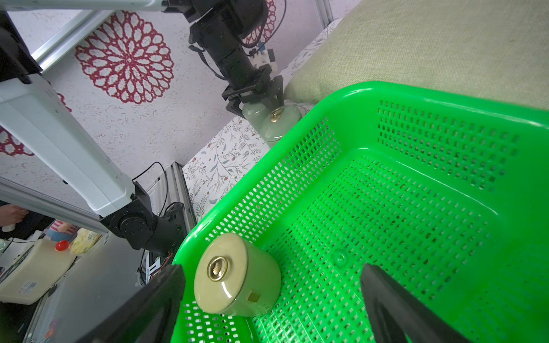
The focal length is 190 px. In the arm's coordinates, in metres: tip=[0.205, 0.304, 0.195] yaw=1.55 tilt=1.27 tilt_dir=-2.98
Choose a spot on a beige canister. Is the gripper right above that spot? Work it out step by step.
Beige canister: at (237, 279)
Spot straight below the gripper: (355, 323)
Error right in the picture ≈ -0.094 m
Error up in the picture ≈ 0.030 m
Picture right, in the arm's axes = (cos(yaw), sin(yaw)) = (cos(1.55), sin(1.55)) = (0.021, 1.000)
Picture up, in the arm's axes = (-sin(yaw), cos(yaw)) = (-1.000, 0.021)
Move = error right × picture right + error up × picture up = -0.094 × (0.021, 1.000) + 0.030 × (-1.000, 0.021) = (-0.032, -0.093) m
Goal = tip + move = (0.205, 0.304) + (-0.032, -0.093) = (0.173, 0.211) m
Length of the move = √((-0.032)² + (-0.093)²) = 0.098 m
Lined up (within 0.02 m)? 0.098 ≥ 0.02, so no
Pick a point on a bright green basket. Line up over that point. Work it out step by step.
Bright green basket: at (405, 181)
Spot straight below the gripper: (355, 323)
Error right in the picture ≈ 0.106 m
Error up in the picture ≈ 0.141 m
Picture right, in the arm's axes = (cos(yaw), sin(yaw)) = (cos(1.55), sin(1.55)) = (0.021, 1.000)
Picture up, in the arm's axes = (-sin(yaw), cos(yaw)) = (-1.000, 0.021)
Move = error right × picture right + error up × picture up = 0.106 × (0.021, 1.000) + 0.141 × (-1.000, 0.021) = (-0.139, 0.109) m
Goal = tip + move = (0.205, 0.304) + (-0.139, 0.109) = (0.066, 0.413) m
Length of the move = √((-0.139)² + 0.109²) = 0.177 m
Lined up already (within 0.02 m)? 0.177 ≥ 0.02, so no
